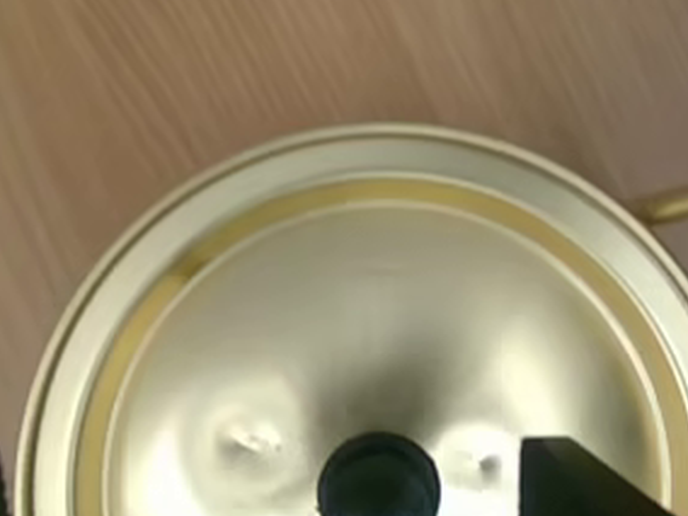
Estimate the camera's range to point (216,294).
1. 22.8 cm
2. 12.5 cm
1

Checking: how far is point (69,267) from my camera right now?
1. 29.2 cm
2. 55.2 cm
1

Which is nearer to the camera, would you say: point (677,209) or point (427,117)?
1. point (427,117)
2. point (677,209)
2

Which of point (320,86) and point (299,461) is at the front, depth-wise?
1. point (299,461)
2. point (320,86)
1

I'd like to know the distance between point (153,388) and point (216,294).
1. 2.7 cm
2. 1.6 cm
1

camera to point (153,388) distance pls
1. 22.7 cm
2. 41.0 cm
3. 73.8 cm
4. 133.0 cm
1

